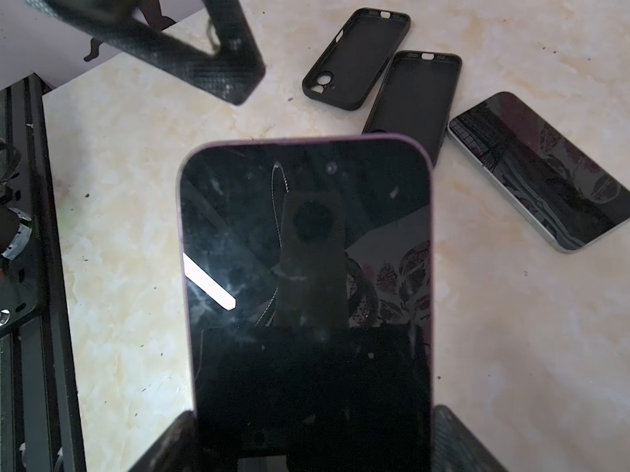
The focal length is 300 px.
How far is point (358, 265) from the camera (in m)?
0.083
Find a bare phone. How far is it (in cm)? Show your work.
Location: (574, 203)
Endpoints: (478, 104), (606, 232)
Size in the image = √((606 − 478)² + (232 − 104)²) = 181 px
Real size ≈ 14.4 cm
Depth = focal length × real size / size in the image = 300 × 14.4 / 181 = 23.9 cm
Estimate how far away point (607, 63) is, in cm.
28.7
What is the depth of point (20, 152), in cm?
38.1
